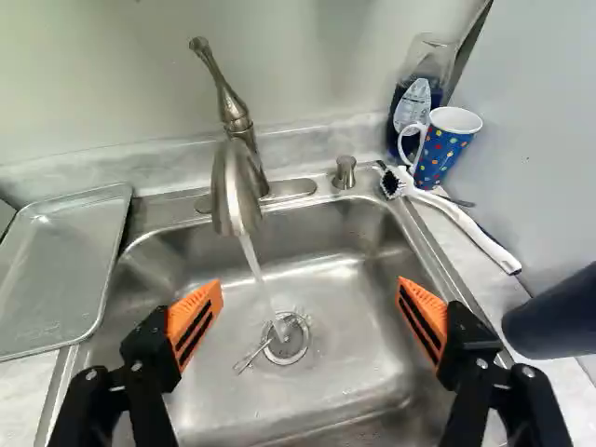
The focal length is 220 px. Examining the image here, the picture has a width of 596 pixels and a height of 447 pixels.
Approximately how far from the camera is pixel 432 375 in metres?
0.395

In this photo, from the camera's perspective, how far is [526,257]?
35.0cm

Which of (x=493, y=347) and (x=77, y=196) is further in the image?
(x=77, y=196)

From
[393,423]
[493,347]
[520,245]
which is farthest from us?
[393,423]

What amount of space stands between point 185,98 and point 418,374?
681 millimetres

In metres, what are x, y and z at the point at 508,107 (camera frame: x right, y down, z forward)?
(0.315, -0.194, 0.338)

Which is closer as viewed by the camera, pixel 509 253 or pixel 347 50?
pixel 509 253

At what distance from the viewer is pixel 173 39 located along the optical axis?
33.0cm

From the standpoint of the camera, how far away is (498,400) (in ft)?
0.336

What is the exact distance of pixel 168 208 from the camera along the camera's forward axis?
469 millimetres

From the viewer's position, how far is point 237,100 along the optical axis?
1.084 ft

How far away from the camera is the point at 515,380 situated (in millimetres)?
97

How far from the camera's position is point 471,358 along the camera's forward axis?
0.105 m

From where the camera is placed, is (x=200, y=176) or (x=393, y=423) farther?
(x=200, y=176)

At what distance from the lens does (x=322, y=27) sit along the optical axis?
1.191 feet

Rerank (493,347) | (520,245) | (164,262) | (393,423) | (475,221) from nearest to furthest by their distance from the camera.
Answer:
(493,347) < (520,245) < (393,423) < (475,221) < (164,262)

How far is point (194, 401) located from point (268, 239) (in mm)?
360

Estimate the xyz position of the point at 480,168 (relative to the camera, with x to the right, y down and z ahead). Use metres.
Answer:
(0.319, -0.118, 0.405)

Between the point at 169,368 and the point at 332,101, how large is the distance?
0.508 meters

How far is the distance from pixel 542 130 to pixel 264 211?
459 millimetres

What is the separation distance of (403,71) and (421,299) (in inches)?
17.76

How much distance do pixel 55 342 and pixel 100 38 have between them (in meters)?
0.441

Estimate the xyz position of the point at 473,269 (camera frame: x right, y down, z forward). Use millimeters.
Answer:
(285, 64, 377)
